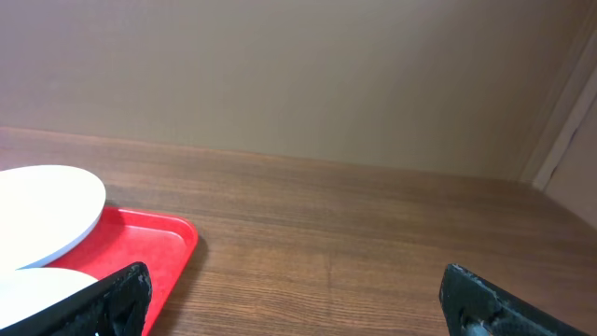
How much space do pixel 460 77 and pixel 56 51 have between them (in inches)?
29.16

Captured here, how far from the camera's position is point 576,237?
47.6cm

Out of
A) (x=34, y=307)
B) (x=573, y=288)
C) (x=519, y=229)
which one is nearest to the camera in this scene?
(x=34, y=307)

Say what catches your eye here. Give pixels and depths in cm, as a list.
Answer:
- tray (153, 247): 34.6 cm

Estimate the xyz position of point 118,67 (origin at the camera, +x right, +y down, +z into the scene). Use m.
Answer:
(-0.327, -0.183, 0.555)

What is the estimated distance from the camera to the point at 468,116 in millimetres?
586

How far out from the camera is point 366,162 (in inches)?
24.93

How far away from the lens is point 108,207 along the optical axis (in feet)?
1.26

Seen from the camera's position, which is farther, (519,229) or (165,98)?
(165,98)

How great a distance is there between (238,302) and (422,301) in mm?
194

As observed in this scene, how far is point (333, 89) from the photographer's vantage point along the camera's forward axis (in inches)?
22.36

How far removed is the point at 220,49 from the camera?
539 millimetres

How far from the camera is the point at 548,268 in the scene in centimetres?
39.8

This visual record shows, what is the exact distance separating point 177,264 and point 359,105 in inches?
16.54

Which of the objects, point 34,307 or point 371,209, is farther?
point 371,209

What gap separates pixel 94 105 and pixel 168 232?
1.243 ft

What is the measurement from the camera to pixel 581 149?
1.842 feet

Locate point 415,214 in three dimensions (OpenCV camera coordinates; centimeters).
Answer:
(19.2, 7.6, 48.3)
